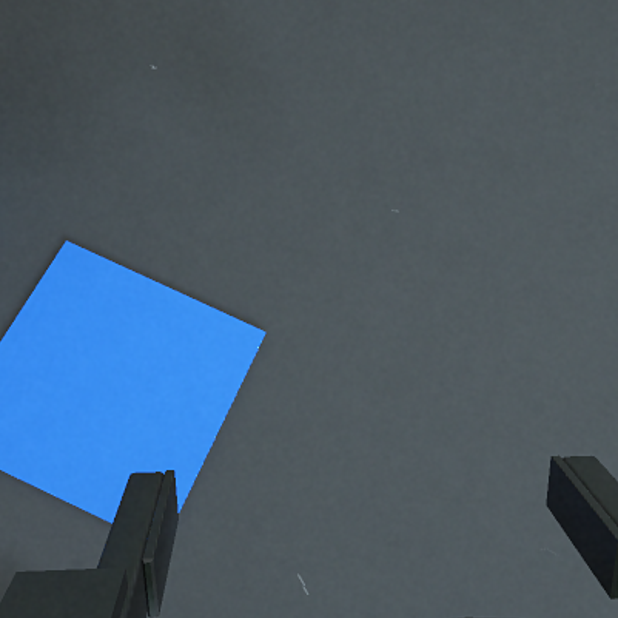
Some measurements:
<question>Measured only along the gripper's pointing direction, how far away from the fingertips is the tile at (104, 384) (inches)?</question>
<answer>Around 3.7 inches.</answer>
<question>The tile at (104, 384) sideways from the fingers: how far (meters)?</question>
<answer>0.078 meters left.</answer>
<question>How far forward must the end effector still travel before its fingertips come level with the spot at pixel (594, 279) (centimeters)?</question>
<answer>Around 14.2 centimeters.</answer>
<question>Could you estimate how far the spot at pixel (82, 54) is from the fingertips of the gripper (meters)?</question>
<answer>Around 0.232 meters.</answer>
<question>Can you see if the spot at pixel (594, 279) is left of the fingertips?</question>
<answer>No.</answer>
